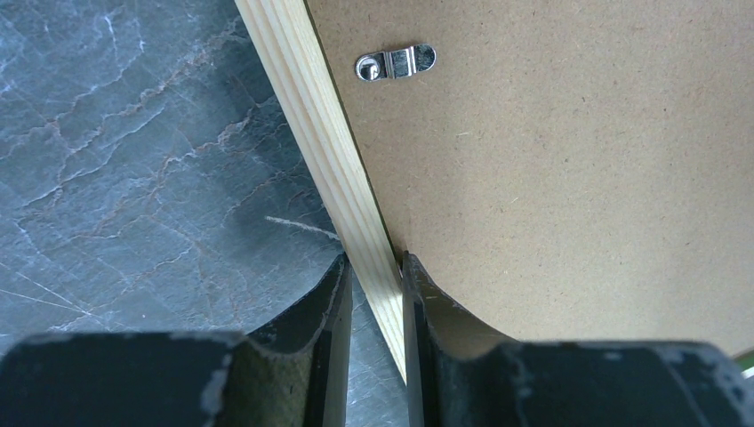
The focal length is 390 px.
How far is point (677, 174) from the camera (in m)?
0.169
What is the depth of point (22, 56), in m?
0.099
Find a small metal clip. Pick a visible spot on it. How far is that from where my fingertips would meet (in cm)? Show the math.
Where the fingertips would meet: pixel (378, 262), depth ≈ 14.9 cm
Small metal clip: pixel (394, 64), depth ≈ 11.6 cm
Ahead = object depth − fingertip depth = 11.6 − 14.9 = -3.3 cm
Right of the fingertips ≈ 0.5 cm
Down from the fingertips ≈ -6.4 cm
Straight-line distance = √(ahead² + right² + down²) = √((-3.3)² + 0.5² + (-6.4)²) = 7.2 cm
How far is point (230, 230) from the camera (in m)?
0.139
